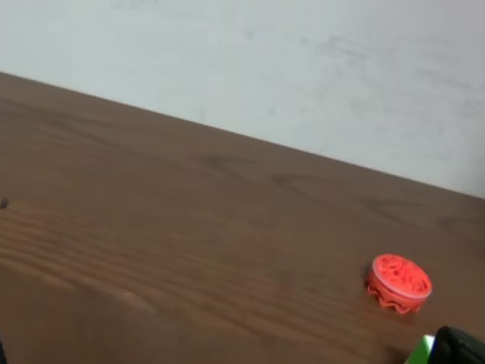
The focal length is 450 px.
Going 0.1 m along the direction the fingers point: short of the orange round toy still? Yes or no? yes
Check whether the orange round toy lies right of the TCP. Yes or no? yes
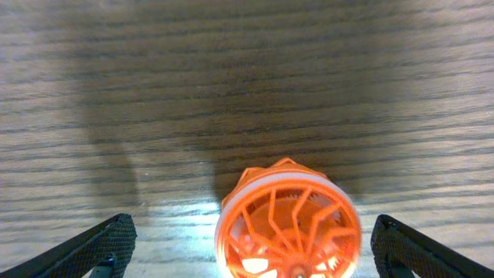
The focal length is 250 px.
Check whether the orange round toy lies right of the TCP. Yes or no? yes
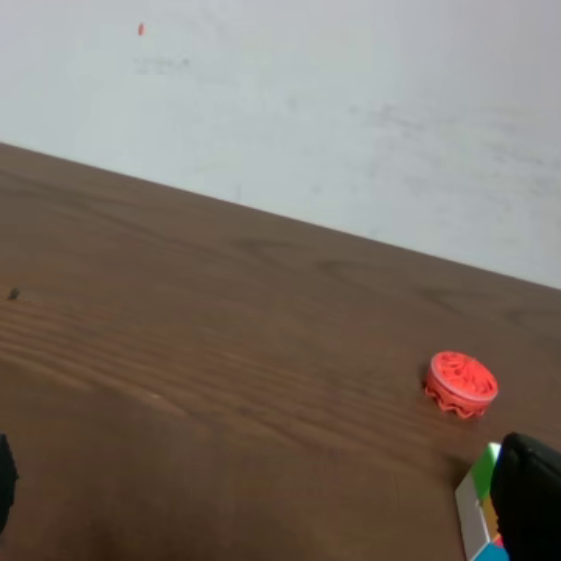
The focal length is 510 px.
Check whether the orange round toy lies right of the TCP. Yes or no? yes
